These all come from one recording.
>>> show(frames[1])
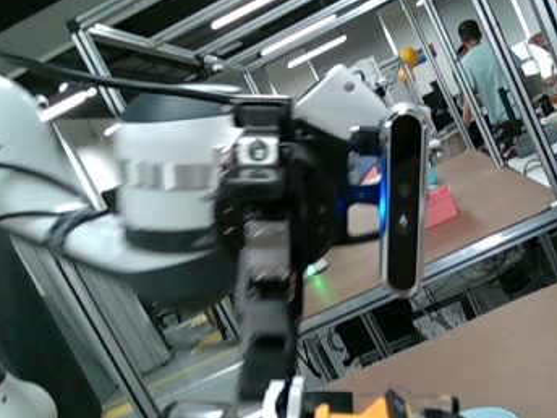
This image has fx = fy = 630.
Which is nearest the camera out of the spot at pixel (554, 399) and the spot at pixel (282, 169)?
The spot at pixel (282, 169) is closer to the camera.

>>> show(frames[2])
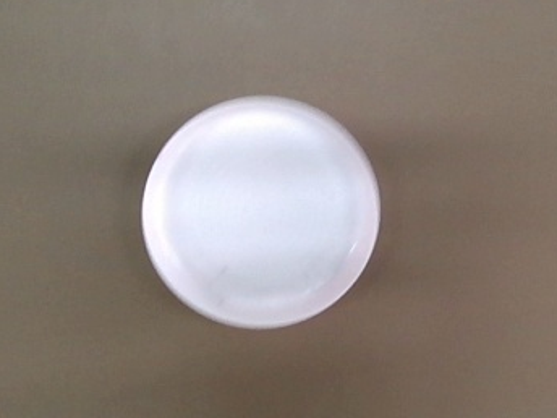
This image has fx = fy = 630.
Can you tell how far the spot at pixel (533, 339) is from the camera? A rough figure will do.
Depth: 54 centimetres.

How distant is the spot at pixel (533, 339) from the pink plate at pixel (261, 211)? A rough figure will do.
Straight line: 27 centimetres.

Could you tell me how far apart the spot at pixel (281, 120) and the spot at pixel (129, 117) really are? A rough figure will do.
My estimate is 11 centimetres.

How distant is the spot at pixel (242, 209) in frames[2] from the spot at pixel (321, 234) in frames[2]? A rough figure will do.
They're about 7 centimetres apart.

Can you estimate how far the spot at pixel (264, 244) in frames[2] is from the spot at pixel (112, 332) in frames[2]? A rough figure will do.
approx 15 centimetres

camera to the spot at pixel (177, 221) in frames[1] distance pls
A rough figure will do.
Roughly 37 centimetres from the viewpoint.

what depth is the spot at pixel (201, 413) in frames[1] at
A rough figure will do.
Its depth is about 14 centimetres.

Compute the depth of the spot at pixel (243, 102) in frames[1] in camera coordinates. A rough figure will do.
About 33 centimetres from the camera.

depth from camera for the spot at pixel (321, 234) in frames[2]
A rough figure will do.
It's 52 centimetres away.

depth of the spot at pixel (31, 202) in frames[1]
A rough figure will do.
48 centimetres from the camera.

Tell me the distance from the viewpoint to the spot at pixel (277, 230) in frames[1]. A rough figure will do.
31 centimetres from the camera.

